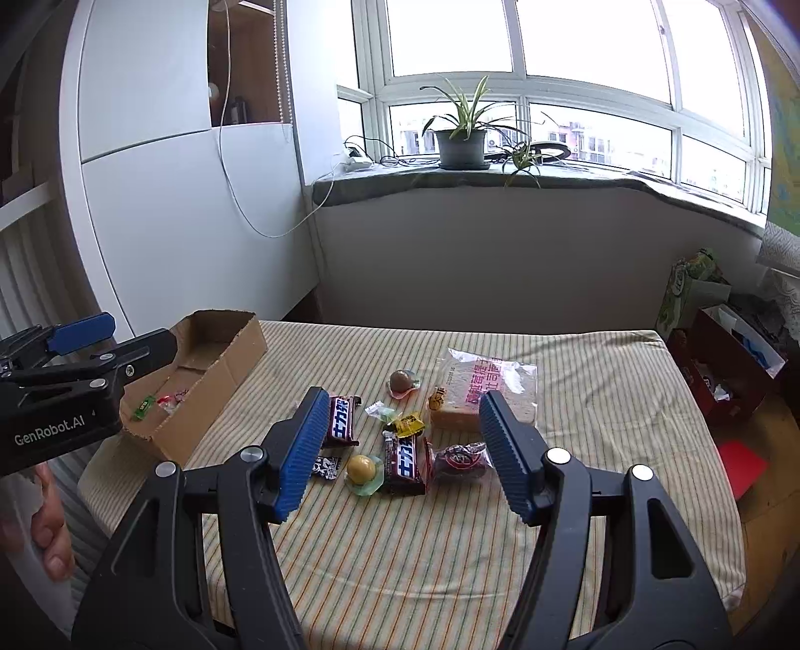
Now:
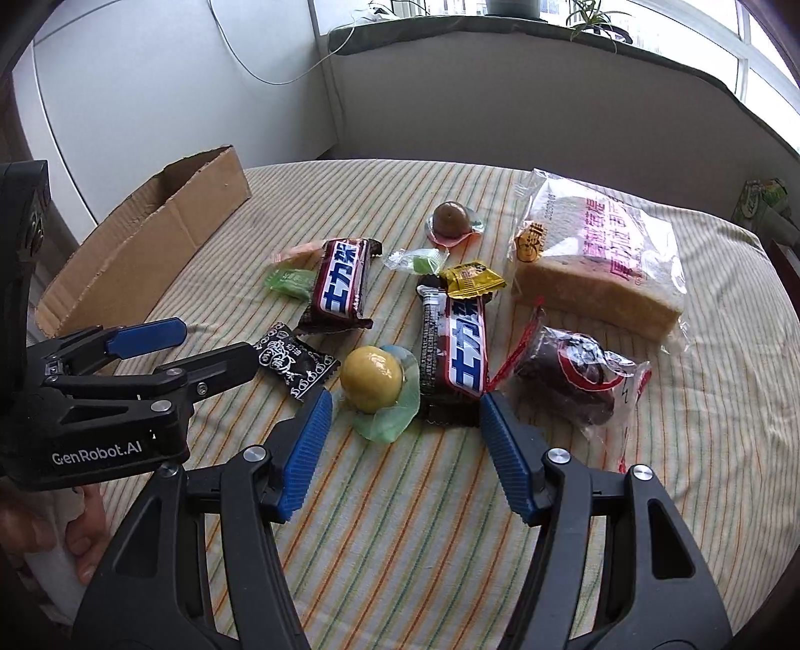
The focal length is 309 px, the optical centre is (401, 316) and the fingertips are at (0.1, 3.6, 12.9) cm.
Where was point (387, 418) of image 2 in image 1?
[369, 486]
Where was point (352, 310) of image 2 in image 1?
[348, 437]
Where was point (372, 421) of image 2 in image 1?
[361, 488]
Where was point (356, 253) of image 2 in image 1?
[347, 405]
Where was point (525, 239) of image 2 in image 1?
[434, 398]
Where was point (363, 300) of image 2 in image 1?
[353, 431]
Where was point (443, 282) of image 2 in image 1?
[395, 428]
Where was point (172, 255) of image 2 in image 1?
[223, 392]
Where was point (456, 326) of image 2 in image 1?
[400, 450]
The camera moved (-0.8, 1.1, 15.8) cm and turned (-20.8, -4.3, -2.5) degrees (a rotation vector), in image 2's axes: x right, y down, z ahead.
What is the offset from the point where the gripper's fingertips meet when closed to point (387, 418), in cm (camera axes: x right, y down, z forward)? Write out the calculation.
In image 1: (369, 486)
Lens distortion: too large to triangulate
Estimated depth ~ 11.9 cm
Right of the camera ~ -0.6 cm
Down from the camera ~ 4.1 cm
From the fingertips = (right, down, depth) - fingertips = (-0.6, 4.1, 11.9) - (0.1, 3.6, 12.9) = (-0.7, 0.5, -1.0) cm
Between the fingers? yes
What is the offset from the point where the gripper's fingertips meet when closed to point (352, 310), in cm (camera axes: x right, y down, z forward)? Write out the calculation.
In image 1: (348, 437)
Lens distortion: too large to triangulate
Estimated depth ~ 14.9 cm
Right of the camera = (x - centre x) * depth / focal length = (352 - 401) * 14.9 / 309 = -2.4 cm
Down from the camera = (y - centre y) * depth / focal length = (310 - 316) * 14.9 / 309 = -0.3 cm
From the fingertips = (right, down, depth) - fingertips = (-2.4, -0.3, 14.9) - (0.1, 3.6, 12.9) = (-2.5, -3.9, 2.0) cm
Between the fingers? no
